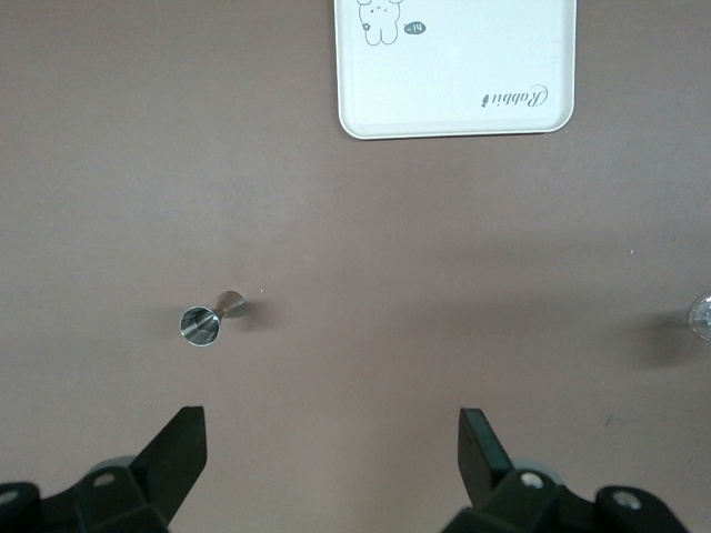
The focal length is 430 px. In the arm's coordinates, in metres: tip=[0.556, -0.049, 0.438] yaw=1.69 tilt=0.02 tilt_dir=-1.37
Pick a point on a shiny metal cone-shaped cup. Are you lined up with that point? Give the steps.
Shiny metal cone-shaped cup: pixel (201, 322)
Where the gripper would land: (360, 287)
Offset right in the picture ≈ -0.185 m
Offset up in the picture ≈ -0.026 m
Picture right, in the arm's axes = (cos(yaw), sin(yaw)) = (cos(1.69), sin(1.69)) = (-0.119, 0.993)
Picture up, in the arm's axes = (-sin(yaw), cos(yaw)) = (-0.993, -0.119)
Move = offset right × picture right + offset up × picture up = -0.185 × (-0.119, 0.993) + (-0.026) × (-0.993, -0.119) = (0.048, -0.181) m
New position = tip + move = (0.556, -0.049) + (0.048, -0.181) = (0.604, -0.230) m
Length of the move = √(0.048² + (-0.181)²) = 0.187 m
Lined up (within 0.02 m)? 0.187 ≥ 0.02, so no
